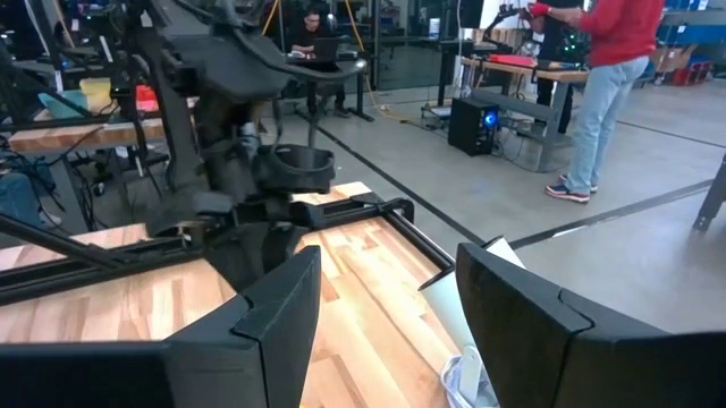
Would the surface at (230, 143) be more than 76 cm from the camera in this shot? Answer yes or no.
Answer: no
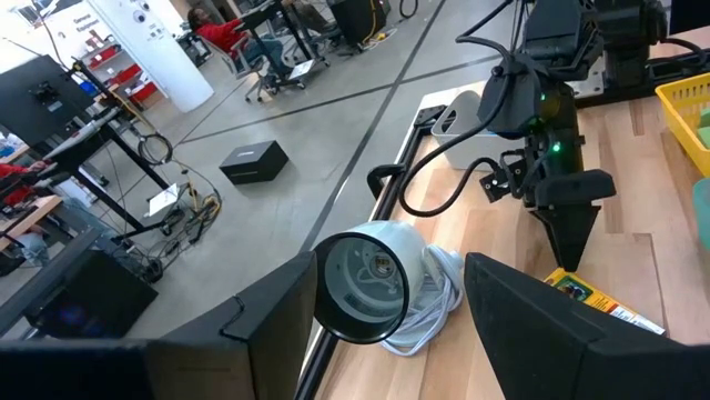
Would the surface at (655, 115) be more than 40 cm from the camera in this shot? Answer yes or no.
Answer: yes
